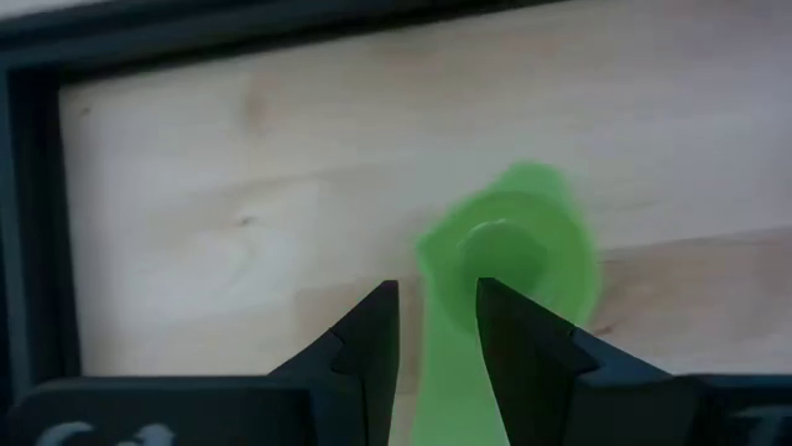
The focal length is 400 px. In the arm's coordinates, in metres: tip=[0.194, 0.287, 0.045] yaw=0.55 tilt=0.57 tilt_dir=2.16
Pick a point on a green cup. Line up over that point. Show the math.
Green cup: at (510, 237)
Where the gripper would land: (430, 302)
Offset right in the picture: about 0.029 m
Offset up in the picture: about 0.023 m
Picture right, in the arm's axes = (cos(yaw), sin(yaw)) = (cos(0.55), sin(0.55)) = (0.853, 0.523)
Picture up, in the arm's axes = (-sin(yaw), cos(yaw)) = (-0.523, 0.853)
Move = offset right * picture right + offset up * picture up = 0.029 * (0.853, 0.523) + 0.023 * (-0.523, 0.853) = (0.013, 0.035) m
New position = tip + move = (0.194, 0.287) + (0.013, 0.035) = (0.207, 0.322) m
Distance to move = sqrt(0.013^2 + 0.035^2) = 0.037 m
Lined up before the move (within 0.02 m)? 0.037 >= 0.02, so no
